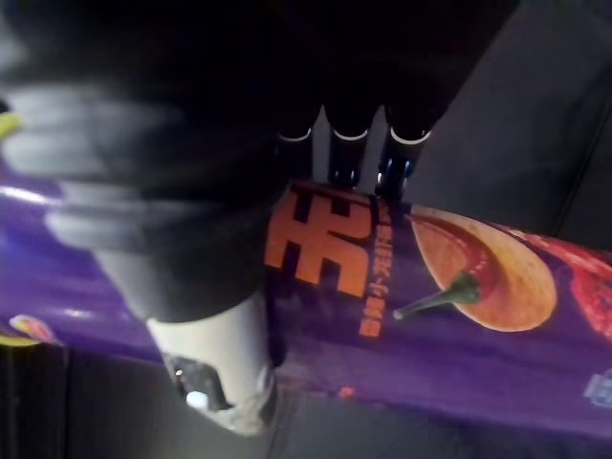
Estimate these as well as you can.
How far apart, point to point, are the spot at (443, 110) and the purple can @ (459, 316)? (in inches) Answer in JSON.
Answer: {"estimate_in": 2.5}
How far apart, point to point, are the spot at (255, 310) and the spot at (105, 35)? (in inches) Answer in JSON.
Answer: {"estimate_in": 2.2}
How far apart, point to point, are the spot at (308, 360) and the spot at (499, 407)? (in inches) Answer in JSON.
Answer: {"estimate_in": 2.2}
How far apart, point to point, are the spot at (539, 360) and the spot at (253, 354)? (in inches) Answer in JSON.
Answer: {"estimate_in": 3.1}
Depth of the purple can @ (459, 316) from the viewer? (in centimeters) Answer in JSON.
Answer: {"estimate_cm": 8.0}
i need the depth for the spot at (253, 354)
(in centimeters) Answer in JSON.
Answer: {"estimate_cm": 7.1}
